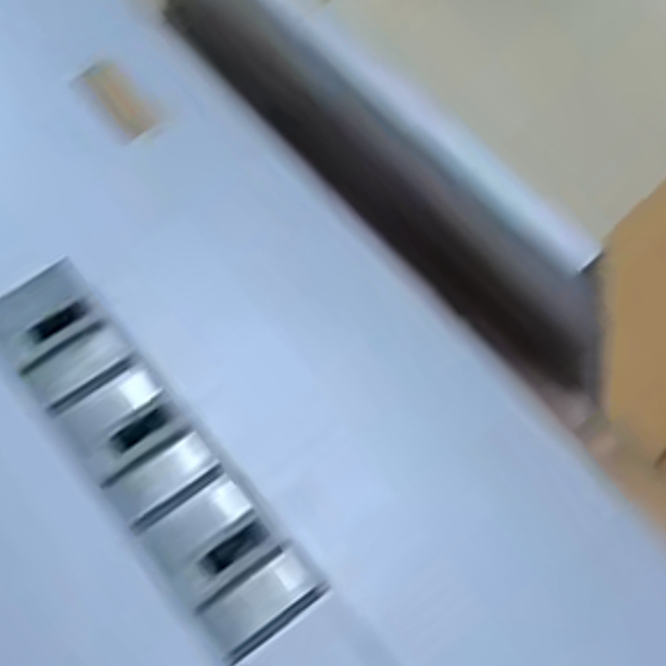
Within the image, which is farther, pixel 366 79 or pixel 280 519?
pixel 366 79

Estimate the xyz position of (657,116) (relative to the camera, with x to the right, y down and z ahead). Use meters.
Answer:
(0.597, -0.396, 2.415)

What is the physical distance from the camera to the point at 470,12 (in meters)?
2.32

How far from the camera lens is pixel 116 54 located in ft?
2.52

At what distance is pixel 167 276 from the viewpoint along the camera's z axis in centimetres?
68.1

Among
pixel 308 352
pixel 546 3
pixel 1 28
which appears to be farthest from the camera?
pixel 546 3

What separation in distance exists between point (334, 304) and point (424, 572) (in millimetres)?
138

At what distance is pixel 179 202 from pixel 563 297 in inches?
8.26

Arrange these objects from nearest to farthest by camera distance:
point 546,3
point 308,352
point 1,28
point 308,352 < point 1,28 < point 546,3

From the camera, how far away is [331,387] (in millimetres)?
631

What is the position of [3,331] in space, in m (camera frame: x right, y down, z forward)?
(-0.163, -0.001, 0.676)

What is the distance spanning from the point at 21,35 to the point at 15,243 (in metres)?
0.15

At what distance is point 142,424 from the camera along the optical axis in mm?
641

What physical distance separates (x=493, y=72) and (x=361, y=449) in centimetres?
166.0

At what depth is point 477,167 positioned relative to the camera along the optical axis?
72.2 centimetres

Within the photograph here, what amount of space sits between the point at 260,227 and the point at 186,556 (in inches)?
6.80

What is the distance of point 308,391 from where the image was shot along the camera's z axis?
633mm

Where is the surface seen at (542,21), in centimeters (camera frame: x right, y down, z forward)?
(37.3, -55.5, 234.7)

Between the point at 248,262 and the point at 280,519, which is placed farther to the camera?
the point at 248,262

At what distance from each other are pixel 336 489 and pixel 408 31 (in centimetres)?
162.3

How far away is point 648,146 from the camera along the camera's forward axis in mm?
2419

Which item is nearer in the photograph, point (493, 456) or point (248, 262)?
point (493, 456)

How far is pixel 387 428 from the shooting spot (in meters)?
0.62
